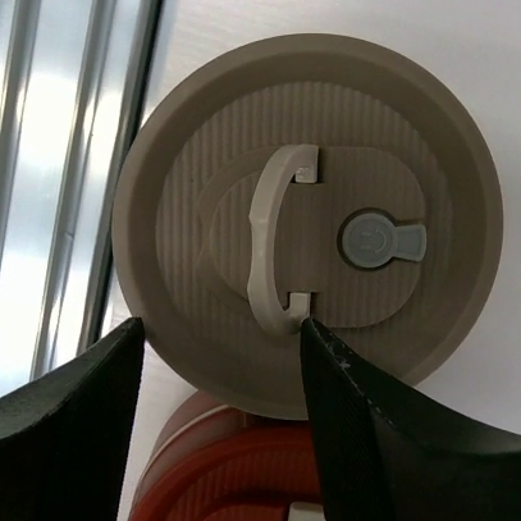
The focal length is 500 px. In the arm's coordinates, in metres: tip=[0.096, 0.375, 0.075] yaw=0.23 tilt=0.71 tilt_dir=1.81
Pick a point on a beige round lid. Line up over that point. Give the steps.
Beige round lid: at (310, 178)
Where the gripper would land: (219, 325)
Offset right in the picture ≈ 0.027 m
Offset up in the picture ≈ 0.044 m
Picture right, in the arm's axes = (cos(yaw), sin(yaw)) = (cos(0.23), sin(0.23)) = (0.974, 0.228)
Picture up, in the arm's axes = (-sin(yaw), cos(yaw)) = (-0.228, 0.974)
Move = offset right × picture right + offset up × picture up = 0.027 × (0.974, 0.228) + 0.044 × (-0.228, 0.974) = (0.016, 0.049) m
Target = tip + move = (0.096, 0.375) + (0.016, 0.049) = (0.112, 0.424) m
Length of the move = √(0.016² + 0.049²) = 0.052 m
Already lined up (within 0.02 m)? 0.052 ≥ 0.02, so no
